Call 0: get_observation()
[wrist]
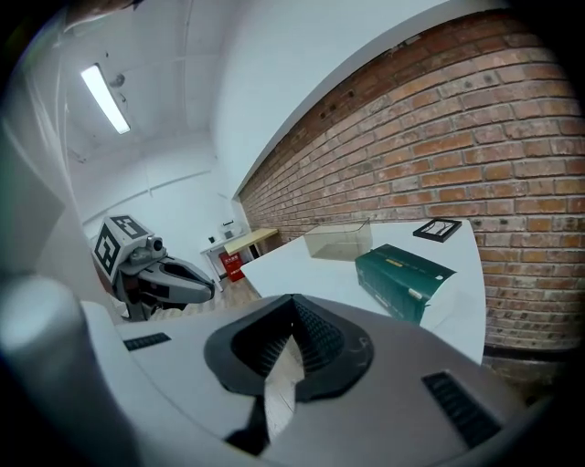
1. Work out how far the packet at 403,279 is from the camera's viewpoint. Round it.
I'd say 0.14 meters.
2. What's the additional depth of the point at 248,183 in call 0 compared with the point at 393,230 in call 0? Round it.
I'd say 1.39 meters.
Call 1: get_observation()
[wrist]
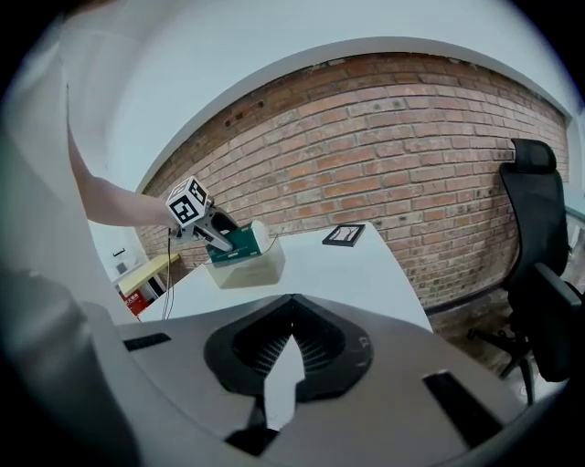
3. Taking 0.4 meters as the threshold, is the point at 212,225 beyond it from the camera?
Nope.
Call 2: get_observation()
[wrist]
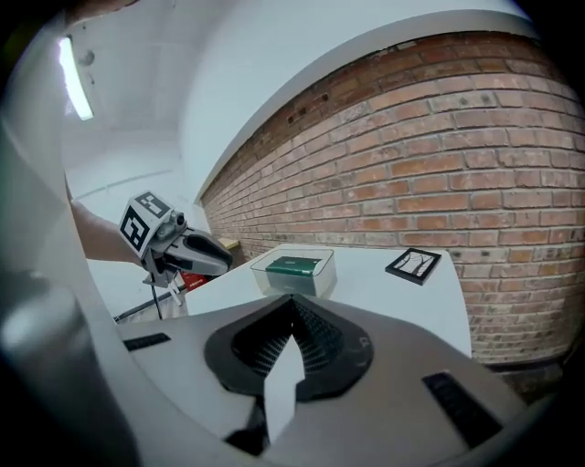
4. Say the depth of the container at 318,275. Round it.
0.27 meters or so.
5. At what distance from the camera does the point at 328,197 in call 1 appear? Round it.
It's 0.56 meters away.
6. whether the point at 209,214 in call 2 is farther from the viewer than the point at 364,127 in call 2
Yep.
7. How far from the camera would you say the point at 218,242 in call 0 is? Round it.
The point at 218,242 in call 0 sits about 2.29 meters away.
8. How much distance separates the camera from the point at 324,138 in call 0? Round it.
0.67 meters or so.
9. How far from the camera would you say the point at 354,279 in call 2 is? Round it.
0.36 meters.
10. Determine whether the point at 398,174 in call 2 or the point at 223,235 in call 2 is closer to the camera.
the point at 398,174 in call 2
